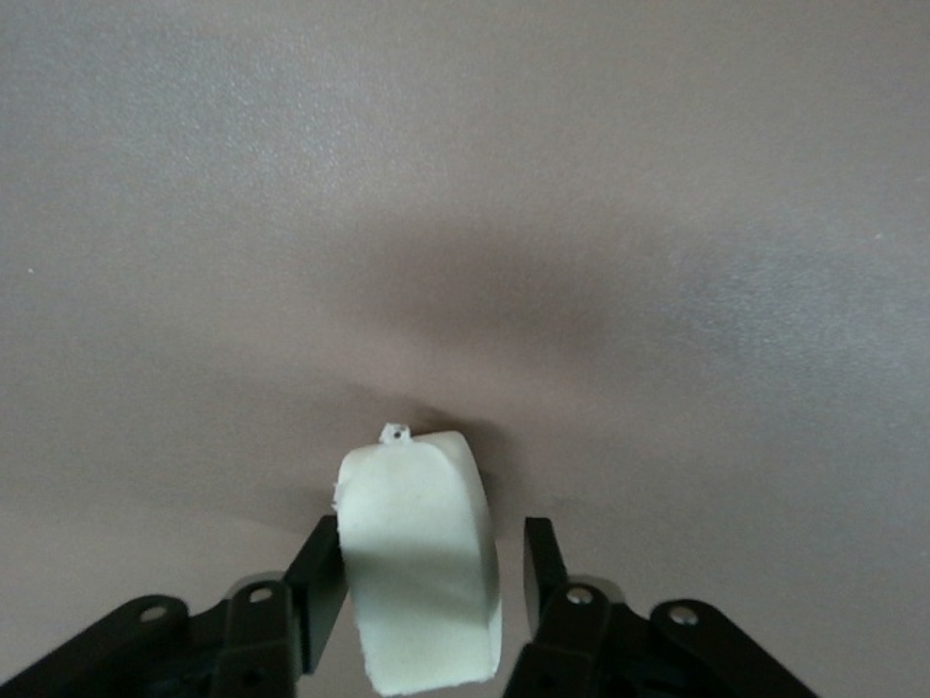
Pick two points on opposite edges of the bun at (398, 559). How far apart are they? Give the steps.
Physical size ≈ 3.6 cm
Edges: (346, 569), (493, 543)
Size in pixels = √((493 − 346)² + (569 − 543)²) = 149 px
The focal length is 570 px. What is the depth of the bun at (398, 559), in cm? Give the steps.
Distance from the camera = focal length × physical size ÷ size in pixels = 570 × 3.6 ÷ 149 = 13.8 cm
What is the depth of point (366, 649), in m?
0.137
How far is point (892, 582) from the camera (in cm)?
17.6
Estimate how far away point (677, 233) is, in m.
0.150
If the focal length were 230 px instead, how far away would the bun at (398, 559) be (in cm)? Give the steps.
Distance from the camera = focal length × physical size ÷ size in pixels = 230 × 3.6 ÷ 149 = 5.6 cm
